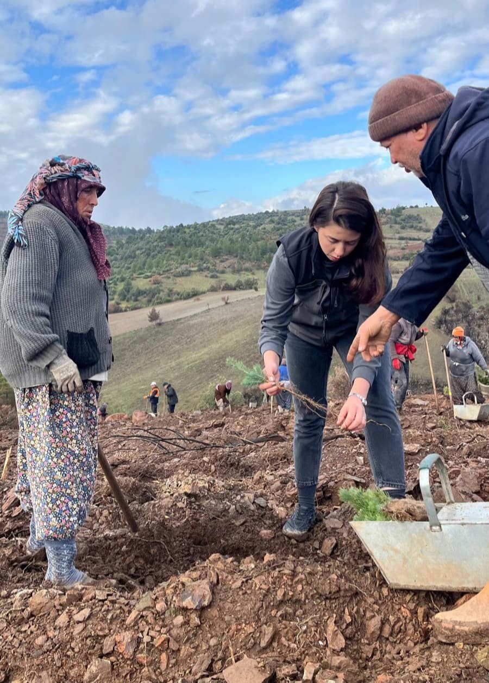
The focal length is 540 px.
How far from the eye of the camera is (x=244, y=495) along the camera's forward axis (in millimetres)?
3447

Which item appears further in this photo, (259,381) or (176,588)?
(259,381)

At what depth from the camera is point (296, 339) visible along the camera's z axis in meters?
2.64

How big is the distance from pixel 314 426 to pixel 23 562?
1655mm

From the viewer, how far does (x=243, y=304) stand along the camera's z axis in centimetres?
2972

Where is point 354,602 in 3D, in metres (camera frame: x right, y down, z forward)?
(0.41, 0.98, 2.01)

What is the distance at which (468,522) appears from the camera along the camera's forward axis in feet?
5.82

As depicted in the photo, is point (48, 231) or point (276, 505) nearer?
point (48, 231)

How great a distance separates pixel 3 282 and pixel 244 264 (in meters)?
44.3

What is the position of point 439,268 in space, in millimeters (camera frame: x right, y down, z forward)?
(758, -285, 2082)

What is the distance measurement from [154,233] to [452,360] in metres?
66.8

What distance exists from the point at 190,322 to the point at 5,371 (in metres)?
26.8

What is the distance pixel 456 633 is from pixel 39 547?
2.08m

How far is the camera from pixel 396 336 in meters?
6.37

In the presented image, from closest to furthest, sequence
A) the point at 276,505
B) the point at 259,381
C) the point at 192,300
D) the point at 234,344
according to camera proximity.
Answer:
1. the point at 259,381
2. the point at 276,505
3. the point at 234,344
4. the point at 192,300

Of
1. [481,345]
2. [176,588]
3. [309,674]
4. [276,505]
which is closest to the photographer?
[309,674]

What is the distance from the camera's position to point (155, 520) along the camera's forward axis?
124 inches

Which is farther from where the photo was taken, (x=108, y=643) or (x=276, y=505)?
(x=276, y=505)

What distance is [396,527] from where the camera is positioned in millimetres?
1858

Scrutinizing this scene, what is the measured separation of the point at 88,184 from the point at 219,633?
75.6 inches

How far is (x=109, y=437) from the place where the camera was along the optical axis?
621 centimetres

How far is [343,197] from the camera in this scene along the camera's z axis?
2.17 m

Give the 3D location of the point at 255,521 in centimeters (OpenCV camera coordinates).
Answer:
(7, 105, 314)
